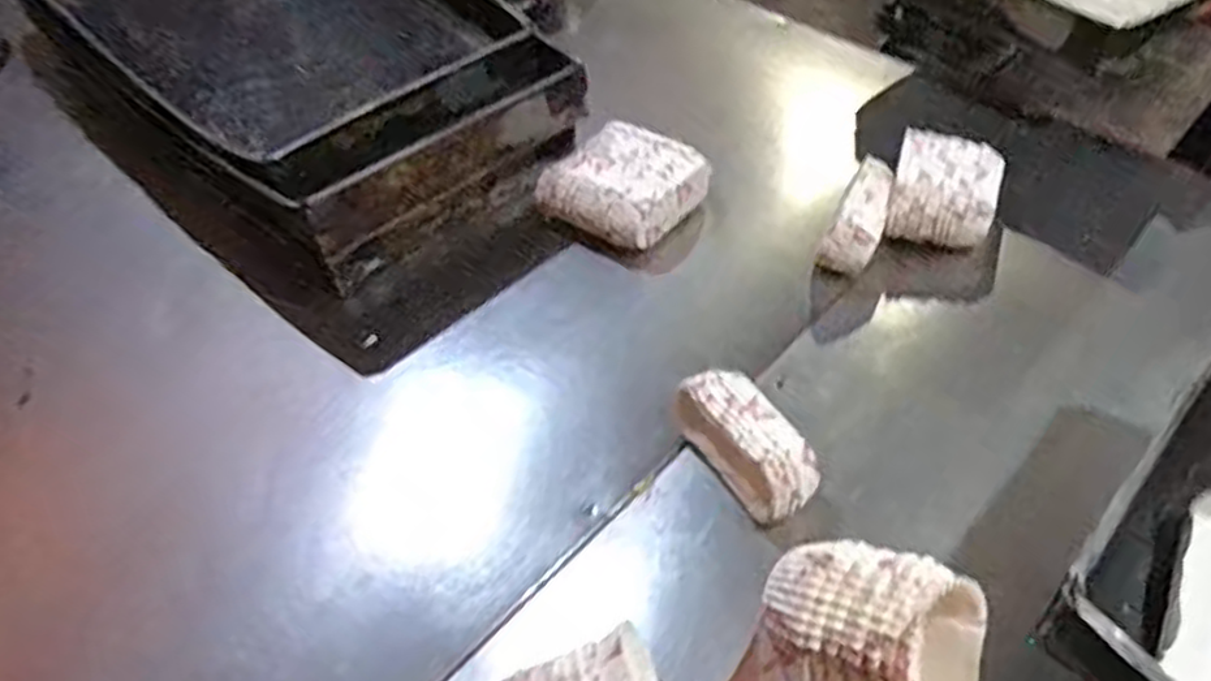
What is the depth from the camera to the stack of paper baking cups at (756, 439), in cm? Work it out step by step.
Edge pixels: (687, 377), (800, 511)
Real size across the view: about 15.3 cm
Apparent size = sqrt((800 - 687)^2 + (511 - 377)^2) = 175 px
Focal length: about 880 px
Distance from the camera = focal length * real size / apparent size = 880 * 15.3 / 175 = 76.9 cm
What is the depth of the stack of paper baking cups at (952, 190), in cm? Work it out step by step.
Edge pixels: (956, 136), (934, 248)
Real size across the view: about 13.2 cm
Apparent size = sqrt((956 - 934)^2 + (248 - 136)^2) = 114 px
Distance from the camera = focal length * real size / apparent size = 880 * 13.2 / 114 = 101.9 cm
